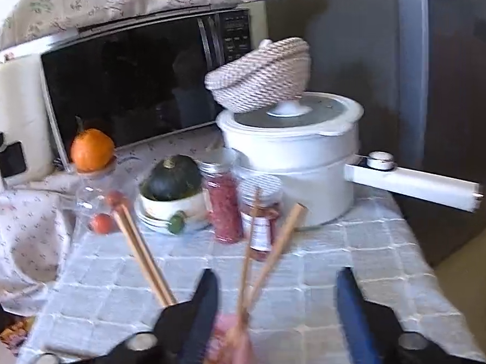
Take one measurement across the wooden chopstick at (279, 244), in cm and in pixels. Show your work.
Physical span ≈ 10.4 cm
Endpoints: (244, 309), (301, 204)
Span in pixels = √((301 − 244)² + (309 − 204)²) = 119 px
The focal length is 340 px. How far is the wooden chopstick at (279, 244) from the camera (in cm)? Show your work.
Distance = focal length × physical span / span in pixels = 340 × 10.4 / 119 = 29.7 cm
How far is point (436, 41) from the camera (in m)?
0.515
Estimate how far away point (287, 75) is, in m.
0.494
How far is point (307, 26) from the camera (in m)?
0.797
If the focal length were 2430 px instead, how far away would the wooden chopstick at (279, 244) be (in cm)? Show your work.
Distance = focal length × physical span / span in pixels = 2430 × 10.4 / 119 = 212.4 cm
